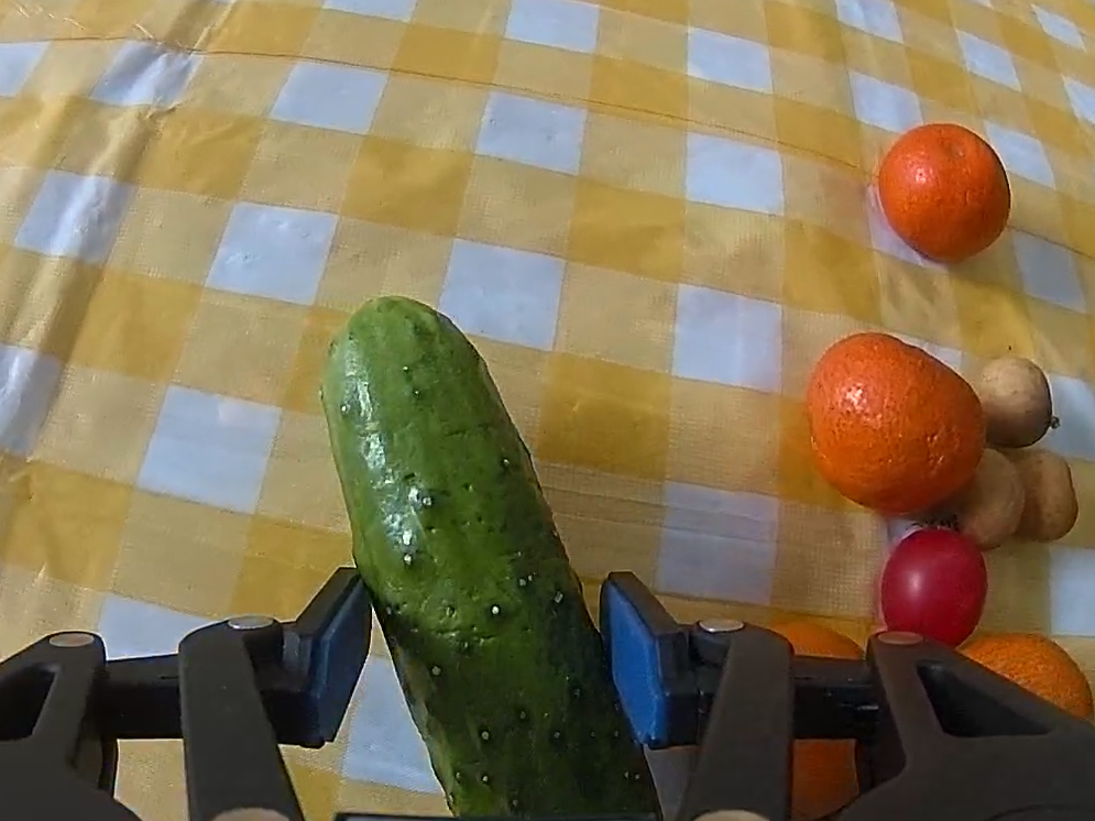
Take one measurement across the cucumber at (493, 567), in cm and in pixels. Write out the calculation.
Physical size ≈ 3.4 cm
Edges: (377, 611), (560, 542)
Size in pixels = sqrt((560 - 377)^2 + (611 - 542)^2) = 196 px
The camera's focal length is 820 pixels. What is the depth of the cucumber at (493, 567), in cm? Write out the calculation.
Distance from the camera = focal length * physical size / size in pixels = 820 * 3.4 / 196 = 14.2 cm
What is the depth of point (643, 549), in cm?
19.2
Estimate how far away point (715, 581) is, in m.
0.190
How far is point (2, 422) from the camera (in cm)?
18.8
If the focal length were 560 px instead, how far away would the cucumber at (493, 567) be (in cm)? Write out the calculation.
Distance from the camera = focal length * physical size / size in pixels = 560 * 3.4 / 196 = 9.7 cm
